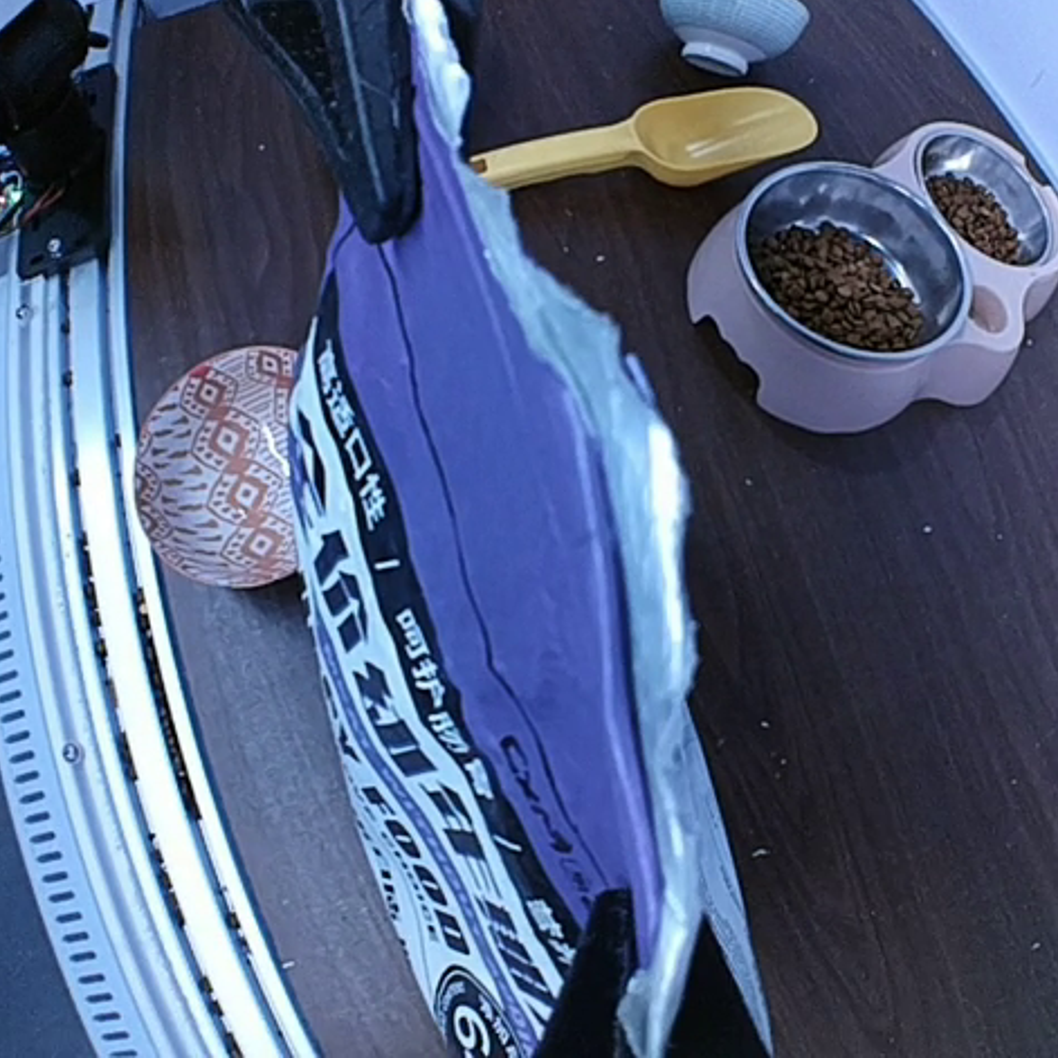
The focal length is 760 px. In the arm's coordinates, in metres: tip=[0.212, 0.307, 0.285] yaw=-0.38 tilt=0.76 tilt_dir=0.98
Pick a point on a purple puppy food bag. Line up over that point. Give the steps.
Purple puppy food bag: at (488, 495)
Spot straight below the gripper: (540, 807)
Error right in the image ≈ -0.022 m
Error up in the image ≈ 0.055 m
Image right, in the arm's axes = (cos(yaw), sin(yaw)) = (cos(-0.38), sin(-0.38)) = (0.929, -0.371)
Image up, in the arm's axes = (-sin(yaw), cos(yaw)) = (0.371, 0.929)
Move = error right × image right + error up × image up = -0.022 × (0.929, -0.371) + 0.055 × (0.371, 0.929) = (0.000, 0.059) m
Target = tip + move = (0.212, 0.307) + (0.000, 0.059) = (0.212, 0.366) m
Distance to move = √(0.000² + 0.059²) = 0.059 m
Lined up already (within 0.02 m)? 0.059 ≥ 0.02, so no
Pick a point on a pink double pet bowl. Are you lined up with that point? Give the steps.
Pink double pet bowl: at (823, 385)
Spot straight below the gripper: (540, 807)
Error right in the image ≈ 0.144 m
Error up in the image ≈ 0.215 m
Image right, in the arm's axes = (cos(yaw), sin(yaw)) = (cos(-0.38), sin(-0.38)) = (0.929, -0.371)
Image up, in the arm's axes = (-sin(yaw), cos(yaw)) = (0.371, 0.929)
Move = error right × image right + error up × image up = 0.144 × (0.929, -0.371) + 0.215 × (0.371, 0.929) = (0.214, 0.146) m
Target = tip + move = (0.212, 0.307) + (0.214, 0.146) = (0.426, 0.453) m
Distance to move = √(0.214² + 0.146²) = 0.259 m
Lined up (within 0.02 m)? 0.259 ≥ 0.02, so no
